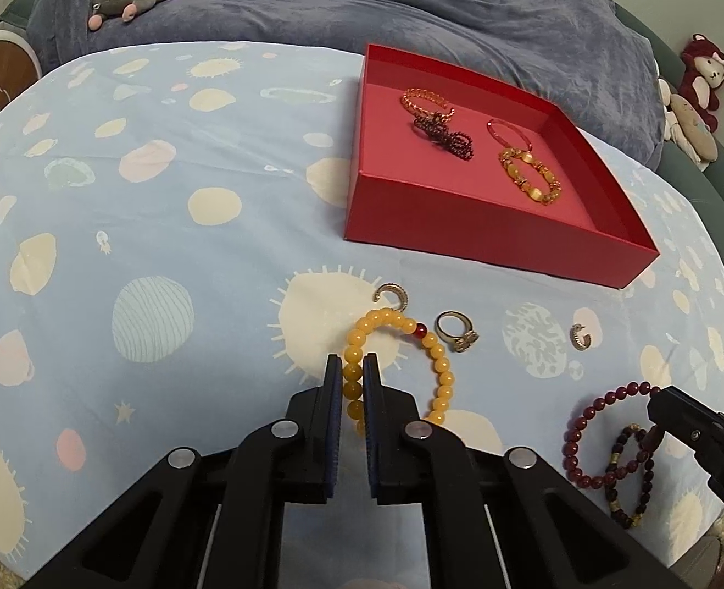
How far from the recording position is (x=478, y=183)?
25.3cm

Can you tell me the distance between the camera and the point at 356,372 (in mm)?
143

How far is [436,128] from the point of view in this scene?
273 mm

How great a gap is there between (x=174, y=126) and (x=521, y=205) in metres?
0.30

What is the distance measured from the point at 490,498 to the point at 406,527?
0.250 ft

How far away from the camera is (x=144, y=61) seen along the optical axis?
0.978 ft

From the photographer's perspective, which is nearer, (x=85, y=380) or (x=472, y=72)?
(x=85, y=380)

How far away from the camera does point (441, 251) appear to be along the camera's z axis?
7.79 inches

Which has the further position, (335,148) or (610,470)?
(335,148)

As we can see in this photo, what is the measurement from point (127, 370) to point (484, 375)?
6.97 inches

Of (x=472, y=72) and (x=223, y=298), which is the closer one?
(x=223, y=298)

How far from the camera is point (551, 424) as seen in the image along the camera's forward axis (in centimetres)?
15.6

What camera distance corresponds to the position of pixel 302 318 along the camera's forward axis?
163 millimetres

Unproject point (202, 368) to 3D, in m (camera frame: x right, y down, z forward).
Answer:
(-0.071, 0.034, 0.138)

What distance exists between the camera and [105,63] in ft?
0.96

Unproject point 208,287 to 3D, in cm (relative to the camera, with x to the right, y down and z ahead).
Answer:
(-7.8, -0.3, 16.0)

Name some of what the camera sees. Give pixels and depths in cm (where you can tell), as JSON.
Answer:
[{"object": "red tray", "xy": [461, 232], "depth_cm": 18.3}, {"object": "ring", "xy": [456, 332]}, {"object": "yellow bead bracelet", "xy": [442, 359]}, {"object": "light blue patterned cloth", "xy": [159, 194], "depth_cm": 18.4}]

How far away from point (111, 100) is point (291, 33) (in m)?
0.60
